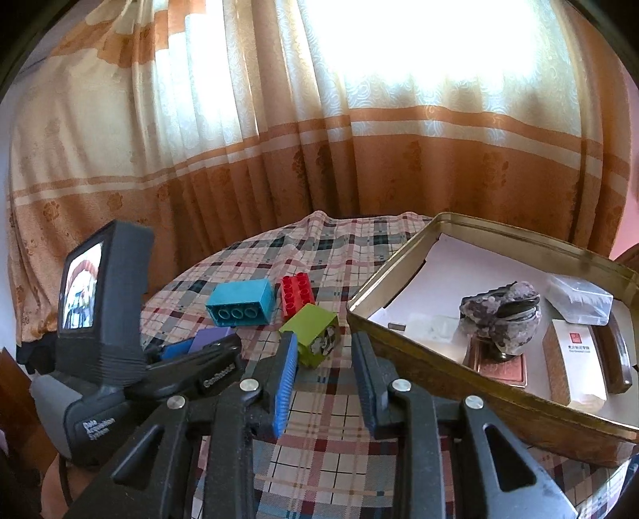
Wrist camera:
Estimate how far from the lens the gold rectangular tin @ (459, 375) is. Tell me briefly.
Along the camera's viewing axis, the gold rectangular tin @ (459, 375) is 111 mm out.
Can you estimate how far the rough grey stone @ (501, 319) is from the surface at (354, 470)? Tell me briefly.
Going straight from the surface at (354, 470) to the rough grey stone @ (501, 319) covers 132 mm.
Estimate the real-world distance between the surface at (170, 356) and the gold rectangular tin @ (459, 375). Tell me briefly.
distance from the surface at (170, 356) to the gold rectangular tin @ (459, 375) is roughly 214 mm
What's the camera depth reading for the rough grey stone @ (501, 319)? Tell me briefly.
The distance between the lens and the rough grey stone @ (501, 319) is 122 mm.
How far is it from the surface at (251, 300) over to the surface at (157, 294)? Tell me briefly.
Measured in 3D, the distance from the surface at (251, 300) to the surface at (157, 294) is 190 mm.
